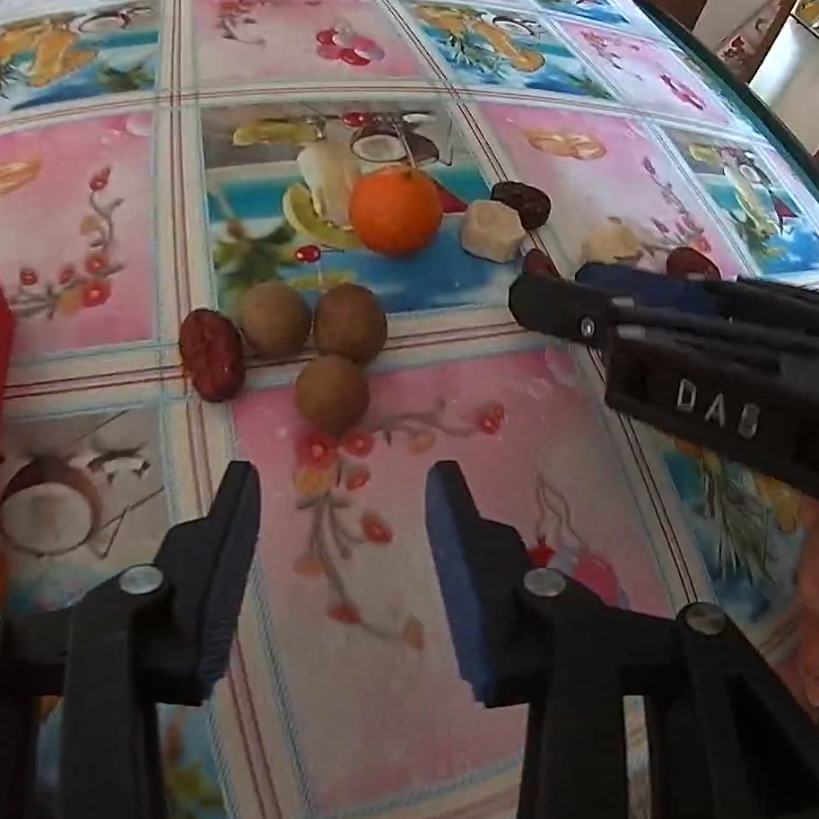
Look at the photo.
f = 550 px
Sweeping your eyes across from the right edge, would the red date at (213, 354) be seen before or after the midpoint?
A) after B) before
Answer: A
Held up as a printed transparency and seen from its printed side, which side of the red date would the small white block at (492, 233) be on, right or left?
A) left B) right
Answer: B
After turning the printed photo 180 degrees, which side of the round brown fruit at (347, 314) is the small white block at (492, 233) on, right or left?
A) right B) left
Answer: B
